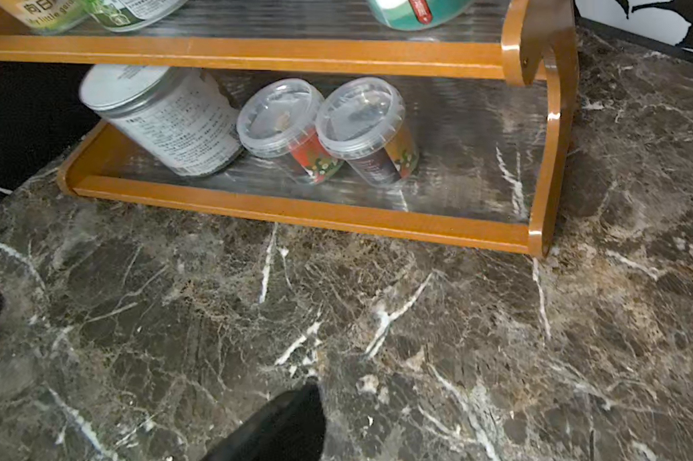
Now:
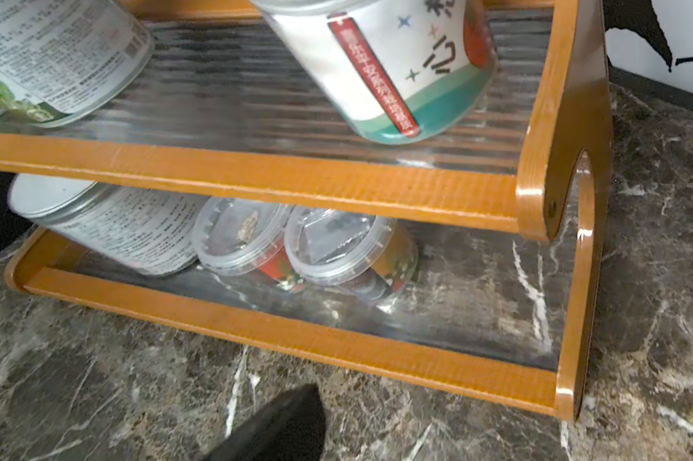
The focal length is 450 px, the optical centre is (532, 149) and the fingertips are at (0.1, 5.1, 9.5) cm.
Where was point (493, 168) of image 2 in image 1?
[485, 40]
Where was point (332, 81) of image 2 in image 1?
out of view
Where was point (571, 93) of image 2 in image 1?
[540, 1]
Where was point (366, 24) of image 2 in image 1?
out of view
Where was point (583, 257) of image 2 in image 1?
[551, 135]
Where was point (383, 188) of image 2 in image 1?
[406, 54]
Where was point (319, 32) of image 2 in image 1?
out of view
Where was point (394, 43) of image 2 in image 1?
out of view
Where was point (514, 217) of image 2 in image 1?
[500, 65]
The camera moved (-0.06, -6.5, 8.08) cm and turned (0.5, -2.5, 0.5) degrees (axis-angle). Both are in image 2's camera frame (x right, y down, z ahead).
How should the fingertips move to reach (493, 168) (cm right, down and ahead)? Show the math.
In image 1: (485, 40)
Lens distortion: small, but non-square pixels can throw off triangulation
Estimated depth ≈ 18.7 cm
Right of the camera = (x − centre x) × depth / focal length = (493 − 532) × 18.7 / 450 = -1.6 cm
Down from the camera = (y − centre y) × depth / focal length = (168 − 149) × 18.7 / 450 = 0.8 cm
Offset = (right, down, depth) − fingertips = (-1.6, 0.8, 18.7) − (0.1, 5.1, 9.5) = (-1.7, -4.3, 9.2) cm
Between the fingers? no
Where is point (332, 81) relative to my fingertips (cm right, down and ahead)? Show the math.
In image 1: out of view, so can't triangulate
Estimated depth ≈ 18.1 cm
Right of the camera = (x − centre x) × depth / focal length = (332 − 532) × 18.1 / 450 = -8.0 cm
Down from the camera = (y − centre y) × depth / focal length = (81 − 149) × 18.1 / 450 = -2.7 cm
Offset = (right, down, depth) − fingertips = (-8.0, -2.7, 18.1) − (0.1, 5.1, 9.5) = (-8.1, -7.8, 8.6) cm
Between the fingers? no
